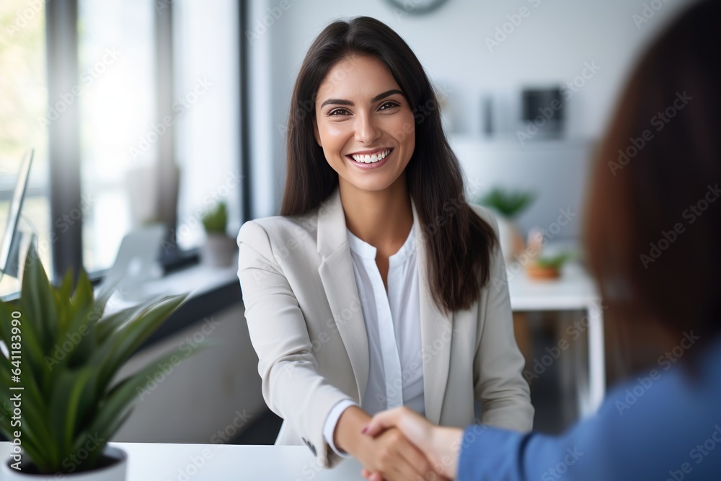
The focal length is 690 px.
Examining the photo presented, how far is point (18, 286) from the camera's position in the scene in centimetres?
84

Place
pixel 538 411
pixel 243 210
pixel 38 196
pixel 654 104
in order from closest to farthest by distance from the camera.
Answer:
pixel 654 104, pixel 38 196, pixel 538 411, pixel 243 210

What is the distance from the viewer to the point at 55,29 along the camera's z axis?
2.33 m

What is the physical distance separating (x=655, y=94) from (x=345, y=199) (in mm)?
962

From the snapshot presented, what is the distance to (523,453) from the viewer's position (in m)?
0.88

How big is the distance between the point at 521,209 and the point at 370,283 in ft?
7.07

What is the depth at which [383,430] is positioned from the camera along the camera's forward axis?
3.53ft

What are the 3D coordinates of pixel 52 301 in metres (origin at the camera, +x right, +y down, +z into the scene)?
(-0.37, 0.07, 0.82)

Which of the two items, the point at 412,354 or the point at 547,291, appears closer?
the point at 412,354

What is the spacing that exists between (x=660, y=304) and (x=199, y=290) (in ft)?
8.43

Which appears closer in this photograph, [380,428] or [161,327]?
[380,428]

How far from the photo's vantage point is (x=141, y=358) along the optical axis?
2.41 meters

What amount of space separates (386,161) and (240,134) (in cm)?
311

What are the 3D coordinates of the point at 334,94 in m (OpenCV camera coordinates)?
(-0.05, -0.31, 1.44)

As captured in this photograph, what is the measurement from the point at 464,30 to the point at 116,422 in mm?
4645

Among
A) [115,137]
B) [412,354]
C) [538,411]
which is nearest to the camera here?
[412,354]

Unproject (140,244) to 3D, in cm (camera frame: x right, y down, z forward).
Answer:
(-81, 1, 254)

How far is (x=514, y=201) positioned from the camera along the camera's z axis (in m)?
3.48

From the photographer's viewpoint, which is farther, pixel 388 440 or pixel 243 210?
pixel 243 210

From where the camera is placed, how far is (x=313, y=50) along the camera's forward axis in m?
1.49

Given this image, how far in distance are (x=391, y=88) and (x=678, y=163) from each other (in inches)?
33.4

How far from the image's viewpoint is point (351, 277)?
144 centimetres

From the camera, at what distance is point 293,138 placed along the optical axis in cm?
155
